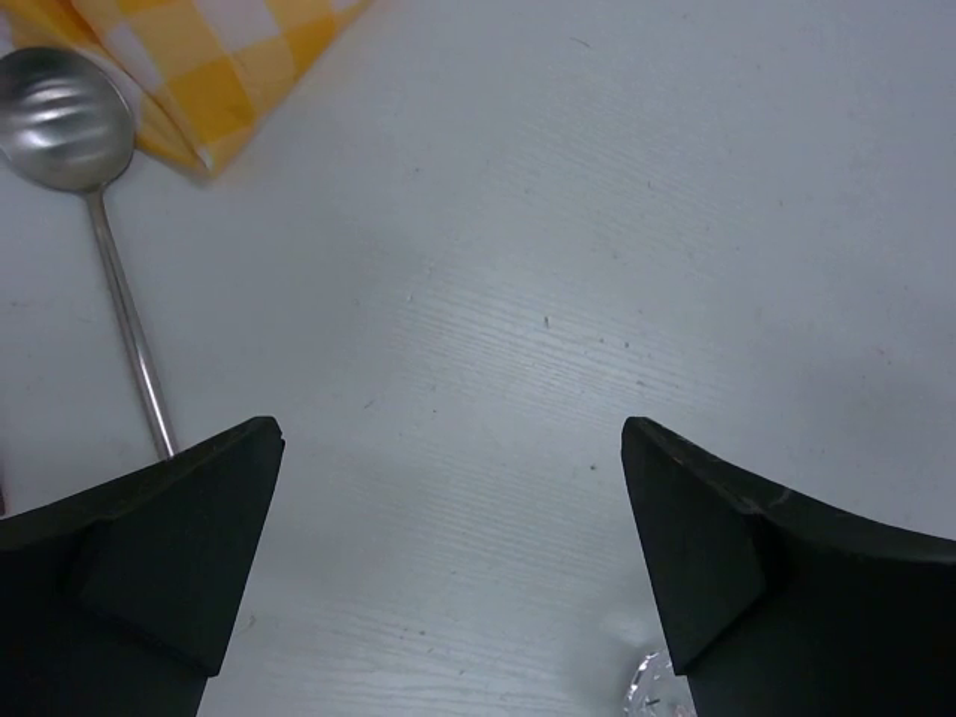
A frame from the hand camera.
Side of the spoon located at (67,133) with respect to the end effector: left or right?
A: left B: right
A
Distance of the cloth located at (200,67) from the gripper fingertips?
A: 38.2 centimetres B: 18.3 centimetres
B
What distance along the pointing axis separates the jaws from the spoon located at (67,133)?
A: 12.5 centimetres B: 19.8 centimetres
A
